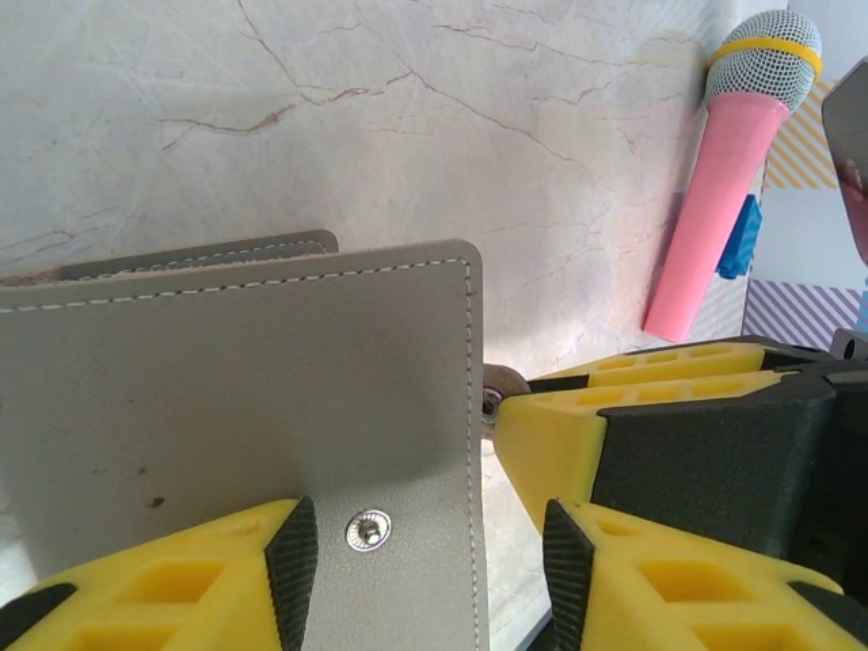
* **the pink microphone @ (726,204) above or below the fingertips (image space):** Above.
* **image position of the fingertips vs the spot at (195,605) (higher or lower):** Higher.
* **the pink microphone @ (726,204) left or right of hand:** Right.
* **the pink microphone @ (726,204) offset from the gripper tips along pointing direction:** 207 mm.
